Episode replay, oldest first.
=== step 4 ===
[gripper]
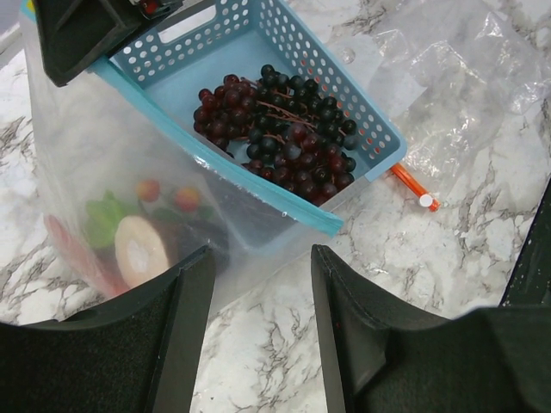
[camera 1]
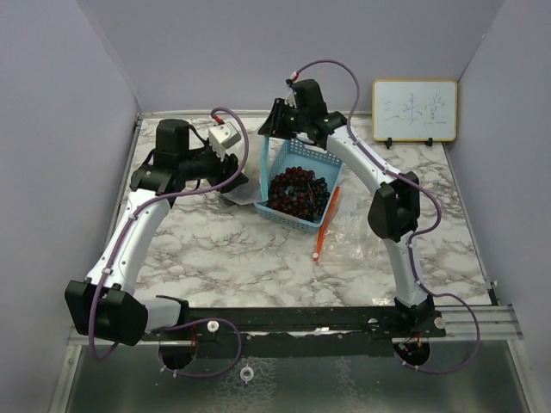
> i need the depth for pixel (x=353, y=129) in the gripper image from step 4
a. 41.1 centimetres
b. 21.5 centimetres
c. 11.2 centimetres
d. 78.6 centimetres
a. 41.1 centimetres
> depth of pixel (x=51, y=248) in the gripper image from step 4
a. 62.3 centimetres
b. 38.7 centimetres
b. 38.7 centimetres
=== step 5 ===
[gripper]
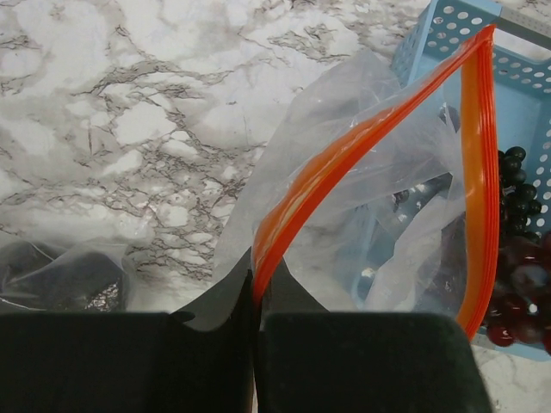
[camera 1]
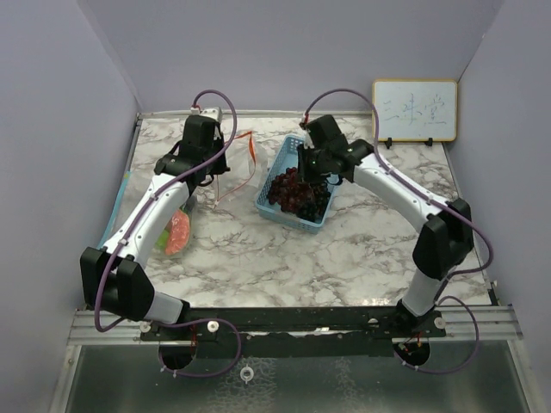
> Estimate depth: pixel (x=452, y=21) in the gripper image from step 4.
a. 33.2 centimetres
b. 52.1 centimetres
b. 52.1 centimetres
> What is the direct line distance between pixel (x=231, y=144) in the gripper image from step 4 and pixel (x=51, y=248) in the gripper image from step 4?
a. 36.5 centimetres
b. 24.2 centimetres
b. 24.2 centimetres
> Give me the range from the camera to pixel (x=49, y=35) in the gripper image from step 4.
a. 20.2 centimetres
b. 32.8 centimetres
a. 20.2 centimetres
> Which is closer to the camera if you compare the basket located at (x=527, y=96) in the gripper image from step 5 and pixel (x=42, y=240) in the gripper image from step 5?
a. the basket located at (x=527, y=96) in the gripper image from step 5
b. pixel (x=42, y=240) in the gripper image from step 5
b. pixel (x=42, y=240) in the gripper image from step 5
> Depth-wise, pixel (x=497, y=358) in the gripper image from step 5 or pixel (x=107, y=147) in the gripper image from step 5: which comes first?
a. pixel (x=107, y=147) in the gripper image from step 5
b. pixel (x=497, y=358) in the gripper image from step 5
a. pixel (x=107, y=147) in the gripper image from step 5
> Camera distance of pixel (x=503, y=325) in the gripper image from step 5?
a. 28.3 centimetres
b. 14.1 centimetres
a. 28.3 centimetres
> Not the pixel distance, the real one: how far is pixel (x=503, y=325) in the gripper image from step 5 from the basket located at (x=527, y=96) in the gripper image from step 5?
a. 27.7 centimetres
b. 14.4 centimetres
a. 27.7 centimetres
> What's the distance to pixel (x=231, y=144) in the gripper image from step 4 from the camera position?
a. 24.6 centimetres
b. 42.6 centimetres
b. 42.6 centimetres
